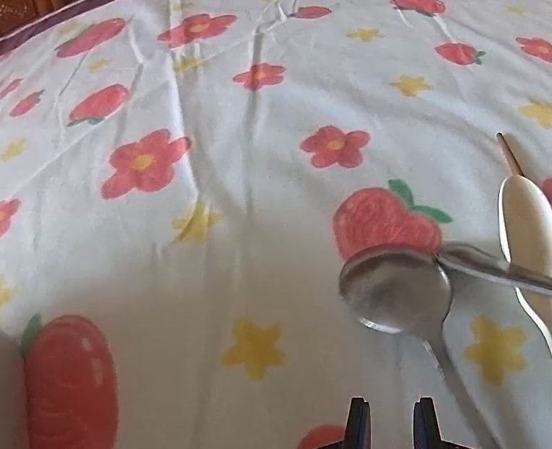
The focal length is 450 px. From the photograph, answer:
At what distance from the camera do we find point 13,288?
211 mm

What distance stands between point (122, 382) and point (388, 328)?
0.358 ft

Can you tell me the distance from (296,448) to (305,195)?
0.116 m

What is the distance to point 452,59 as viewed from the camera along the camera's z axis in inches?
11.18

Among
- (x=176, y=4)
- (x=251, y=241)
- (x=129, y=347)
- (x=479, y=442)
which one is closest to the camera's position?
(x=479, y=442)

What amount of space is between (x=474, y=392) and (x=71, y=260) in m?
0.197

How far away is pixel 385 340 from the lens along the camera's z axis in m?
0.159

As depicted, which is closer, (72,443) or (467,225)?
(72,443)

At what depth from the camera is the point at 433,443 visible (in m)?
0.085

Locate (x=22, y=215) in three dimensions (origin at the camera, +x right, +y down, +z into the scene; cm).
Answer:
(-16.1, -1.3, 24.7)

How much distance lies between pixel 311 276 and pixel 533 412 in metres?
0.103

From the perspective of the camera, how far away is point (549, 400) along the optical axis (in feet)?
0.427

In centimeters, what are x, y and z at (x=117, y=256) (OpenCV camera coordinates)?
(-7.8, 1.3, 20.9)

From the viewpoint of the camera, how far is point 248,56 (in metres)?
0.314

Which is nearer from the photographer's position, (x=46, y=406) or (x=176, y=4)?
(x=46, y=406)

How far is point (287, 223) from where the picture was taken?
203 millimetres

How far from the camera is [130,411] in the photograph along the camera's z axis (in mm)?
157

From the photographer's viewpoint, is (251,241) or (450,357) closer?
(450,357)

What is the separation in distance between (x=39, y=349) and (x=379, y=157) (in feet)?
0.629

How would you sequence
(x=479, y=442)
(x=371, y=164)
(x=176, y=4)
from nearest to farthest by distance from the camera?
(x=479, y=442) → (x=371, y=164) → (x=176, y=4)

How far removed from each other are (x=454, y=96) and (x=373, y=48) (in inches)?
3.07

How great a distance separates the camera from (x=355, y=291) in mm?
173

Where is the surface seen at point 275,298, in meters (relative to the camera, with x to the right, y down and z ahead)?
(0.000, 0.029, 0.179)
